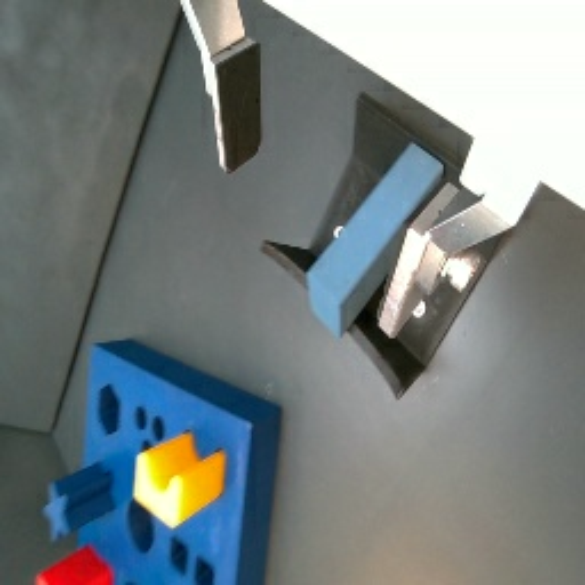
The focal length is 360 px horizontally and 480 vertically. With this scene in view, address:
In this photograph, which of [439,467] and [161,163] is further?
[161,163]

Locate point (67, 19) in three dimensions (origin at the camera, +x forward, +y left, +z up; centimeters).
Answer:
(37.1, 22.9, 21.7)

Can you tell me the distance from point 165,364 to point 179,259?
0.290ft

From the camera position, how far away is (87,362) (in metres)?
0.497

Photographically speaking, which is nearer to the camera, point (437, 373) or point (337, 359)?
point (437, 373)

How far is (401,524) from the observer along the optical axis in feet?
0.915

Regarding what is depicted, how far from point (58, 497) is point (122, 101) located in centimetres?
32.5

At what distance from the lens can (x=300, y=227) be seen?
1.061 feet

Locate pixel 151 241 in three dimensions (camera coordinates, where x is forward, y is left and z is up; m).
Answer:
(0.425, 0.159, 0.048)

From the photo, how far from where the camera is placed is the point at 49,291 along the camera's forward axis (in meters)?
0.467

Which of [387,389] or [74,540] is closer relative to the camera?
[387,389]

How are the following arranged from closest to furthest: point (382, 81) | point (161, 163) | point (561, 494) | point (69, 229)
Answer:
point (561, 494)
point (382, 81)
point (161, 163)
point (69, 229)

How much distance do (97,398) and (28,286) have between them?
0.166 meters

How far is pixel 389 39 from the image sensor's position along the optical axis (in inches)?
2.94

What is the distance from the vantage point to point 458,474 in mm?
258

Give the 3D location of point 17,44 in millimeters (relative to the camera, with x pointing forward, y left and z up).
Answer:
(371, 281, 196)

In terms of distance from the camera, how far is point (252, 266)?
350 mm

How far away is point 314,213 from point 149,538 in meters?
0.306

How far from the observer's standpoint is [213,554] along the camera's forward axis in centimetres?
31.2

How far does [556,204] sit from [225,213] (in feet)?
0.903

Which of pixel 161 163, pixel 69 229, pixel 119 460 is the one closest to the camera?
pixel 119 460

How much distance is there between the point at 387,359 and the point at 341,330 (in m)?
0.032

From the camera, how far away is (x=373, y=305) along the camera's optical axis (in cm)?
28.1
